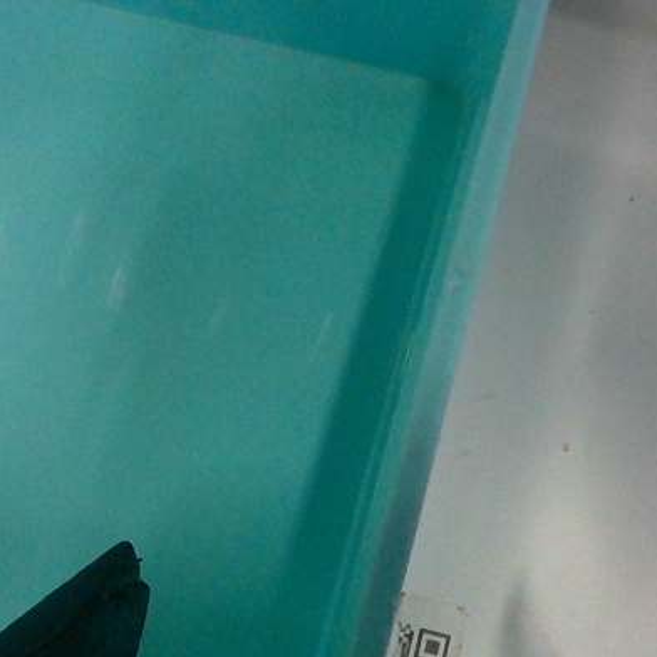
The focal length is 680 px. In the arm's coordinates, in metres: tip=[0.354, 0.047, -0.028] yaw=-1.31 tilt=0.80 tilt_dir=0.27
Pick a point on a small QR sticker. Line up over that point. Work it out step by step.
Small QR sticker: pixel (428, 642)
Going straight down, the gripper lands at: (399, 583)
Offset right in the picture ≈ 0.007 m
Offset up in the picture ≈ -0.014 m
Picture right, in the arm's axes = (cos(yaw), sin(yaw)) = (cos(-1.31), sin(-1.31)) = (0.258, -0.966)
Picture up, in the arm's axes = (-sin(yaw), cos(yaw)) = (0.966, 0.258)
Move = offset right × picture right + offset up × picture up = 0.007 × (0.258, -0.966) + (-0.014) × (0.966, 0.258) = (-0.012, -0.010) m
Target = tip + move = (0.354, 0.047) + (-0.012, -0.010) = (0.342, 0.037) m
Length of the move = √((-0.012)² + (-0.010)²) = 0.016 m
Lined up already (within 0.02 m)? 0.016 < 0.02, so yes
